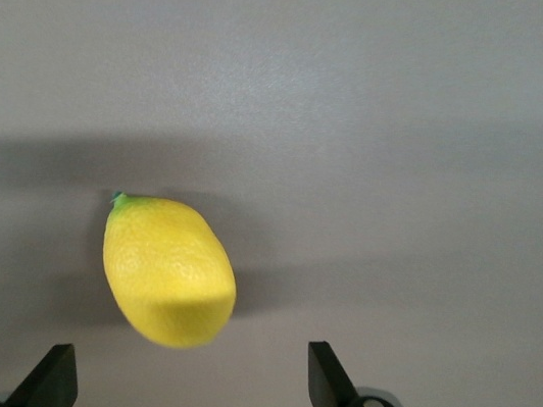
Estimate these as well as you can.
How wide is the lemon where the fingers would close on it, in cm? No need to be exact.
7 cm.
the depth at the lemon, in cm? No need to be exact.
19 cm.
